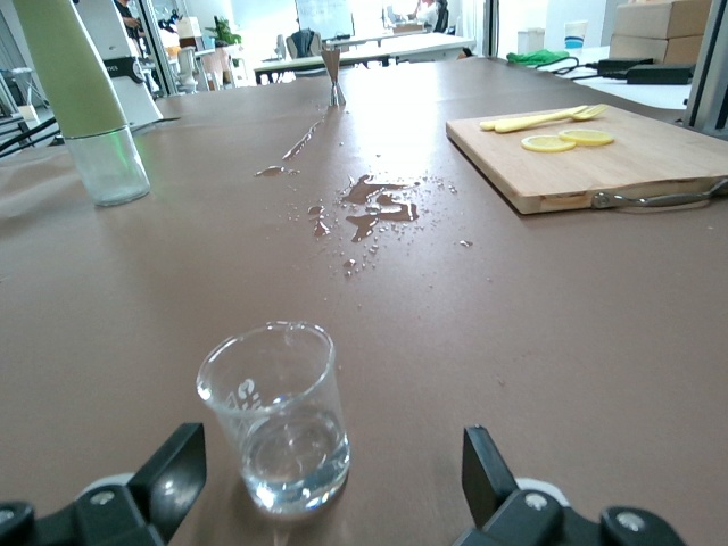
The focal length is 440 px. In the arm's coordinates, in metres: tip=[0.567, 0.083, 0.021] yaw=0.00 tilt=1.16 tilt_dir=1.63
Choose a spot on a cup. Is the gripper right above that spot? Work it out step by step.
Cup: at (266, 381)
Where the gripper would land: (347, 476)
Error right in the picture ≈ -0.033 m
Error up in the picture ≈ 0.032 m
Picture right, in the arm's axes = (cos(yaw), sin(yaw)) = (cos(0.00), sin(0.00)) = (1.000, 0.000)
Picture up, in the arm's axes = (-sin(yaw), cos(yaw)) = (0.000, 1.000)
Move = error right · picture right + error up · picture up = -0.033 · (1.000, 0.000) + 0.032 · (0.000, 1.000) = (-0.033, 0.032) m
Goal = tip + move = (0.567, 0.083) + (-0.033, 0.032) = (0.534, 0.115) m
Distance to move = √((-0.033)² + 0.032²) = 0.046 m
Lined up (within 0.02 m)? 0.046 ≥ 0.02, so no
